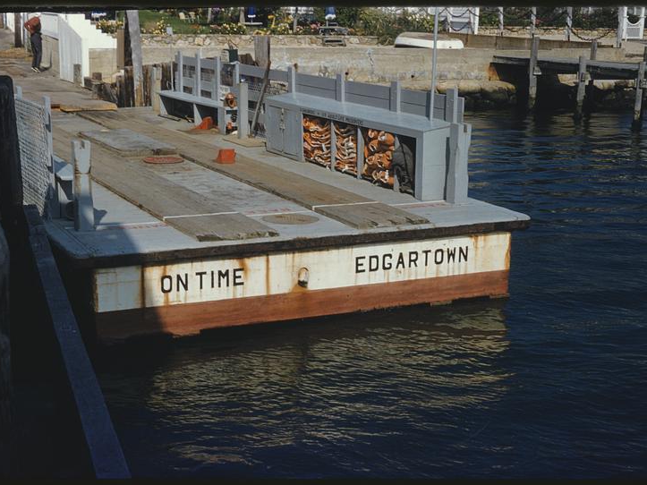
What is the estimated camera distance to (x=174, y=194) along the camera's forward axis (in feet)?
51.8

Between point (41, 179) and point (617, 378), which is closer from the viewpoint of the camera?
point (617, 378)

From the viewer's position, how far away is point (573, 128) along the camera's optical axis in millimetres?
41078

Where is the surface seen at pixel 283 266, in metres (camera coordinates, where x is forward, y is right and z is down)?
(13.41, -0.57, 0.34)

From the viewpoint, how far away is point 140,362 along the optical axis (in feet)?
41.5

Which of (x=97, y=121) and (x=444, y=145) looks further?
(x=97, y=121)

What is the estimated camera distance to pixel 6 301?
13.5 ft

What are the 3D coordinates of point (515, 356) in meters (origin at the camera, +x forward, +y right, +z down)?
(13.26, 2.68, 1.60)

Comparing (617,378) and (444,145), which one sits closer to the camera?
(617,378)

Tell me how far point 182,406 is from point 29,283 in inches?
97.1

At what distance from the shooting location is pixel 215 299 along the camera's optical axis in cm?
1318

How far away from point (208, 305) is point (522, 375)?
436 centimetres

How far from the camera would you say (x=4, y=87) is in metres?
11.3

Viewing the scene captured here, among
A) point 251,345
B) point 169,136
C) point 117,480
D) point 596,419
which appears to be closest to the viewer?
point 117,480

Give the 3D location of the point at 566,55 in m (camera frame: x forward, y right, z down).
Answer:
(52.98, 13.60, -10.42)

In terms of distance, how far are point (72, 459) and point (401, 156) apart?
1087 centimetres

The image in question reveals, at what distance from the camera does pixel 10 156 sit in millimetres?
11654

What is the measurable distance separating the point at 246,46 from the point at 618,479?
131ft

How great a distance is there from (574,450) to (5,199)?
7.25 metres

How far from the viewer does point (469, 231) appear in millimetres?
14466

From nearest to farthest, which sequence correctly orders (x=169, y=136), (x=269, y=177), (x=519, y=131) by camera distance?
(x=269, y=177)
(x=169, y=136)
(x=519, y=131)

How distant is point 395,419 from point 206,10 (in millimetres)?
48510

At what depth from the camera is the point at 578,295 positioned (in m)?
16.0
